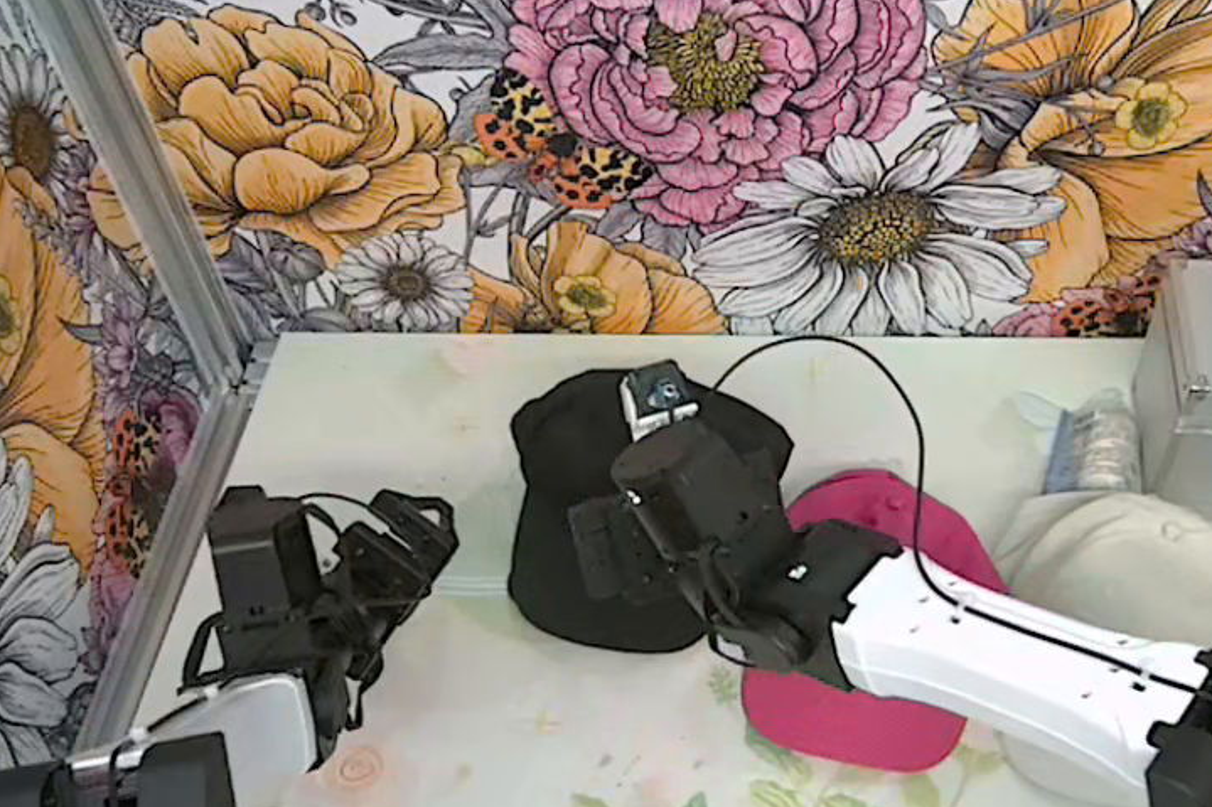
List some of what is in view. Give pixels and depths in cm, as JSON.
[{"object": "white blue tube package", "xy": [1096, 447], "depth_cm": 113.5}]
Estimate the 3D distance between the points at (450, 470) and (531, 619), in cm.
20.2
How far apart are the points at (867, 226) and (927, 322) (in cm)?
13.9
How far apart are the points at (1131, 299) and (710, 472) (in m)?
0.690
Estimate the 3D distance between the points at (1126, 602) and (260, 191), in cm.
82.5
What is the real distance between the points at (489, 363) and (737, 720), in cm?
46.2
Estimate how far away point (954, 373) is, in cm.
127.4
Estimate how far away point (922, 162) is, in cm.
111.6
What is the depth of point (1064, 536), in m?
0.976
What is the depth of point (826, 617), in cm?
64.6
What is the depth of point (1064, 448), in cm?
115.8
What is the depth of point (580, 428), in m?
1.020
